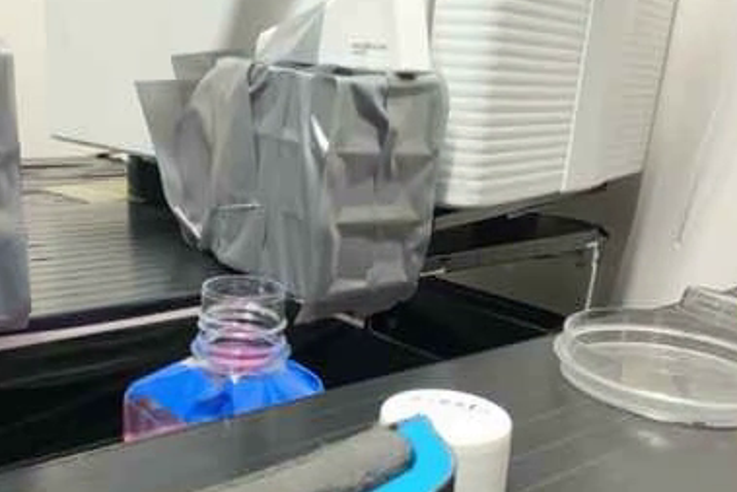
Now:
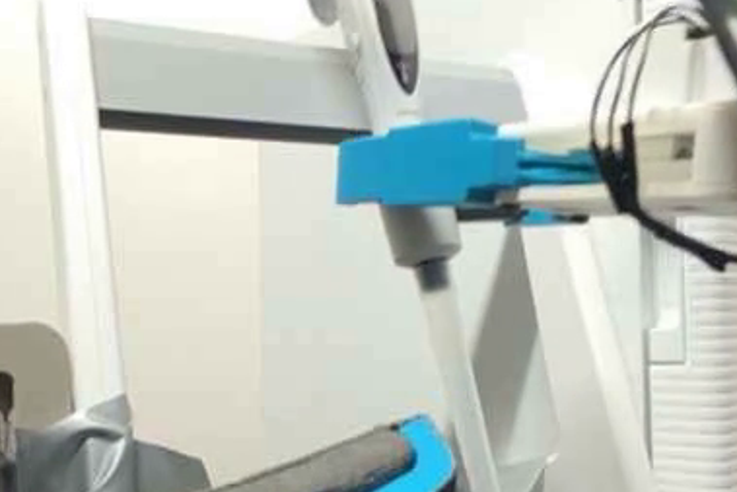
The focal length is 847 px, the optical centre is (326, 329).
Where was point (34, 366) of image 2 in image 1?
out of view
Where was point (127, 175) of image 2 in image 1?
out of view
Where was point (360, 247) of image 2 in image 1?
out of view
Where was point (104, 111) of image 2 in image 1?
out of view
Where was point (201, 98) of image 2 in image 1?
out of view
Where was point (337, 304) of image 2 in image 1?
out of view
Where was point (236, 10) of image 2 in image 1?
out of view
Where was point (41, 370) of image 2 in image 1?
out of view
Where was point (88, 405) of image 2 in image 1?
out of view
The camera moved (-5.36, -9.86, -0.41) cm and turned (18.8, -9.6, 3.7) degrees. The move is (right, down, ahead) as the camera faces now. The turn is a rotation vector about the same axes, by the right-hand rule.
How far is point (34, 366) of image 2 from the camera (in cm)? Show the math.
In image 1: out of view, so can't triangulate
Depth ~ 33.6 cm
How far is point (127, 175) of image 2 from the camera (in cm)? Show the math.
In image 1: out of view, so can't triangulate
Depth ~ 101.5 cm
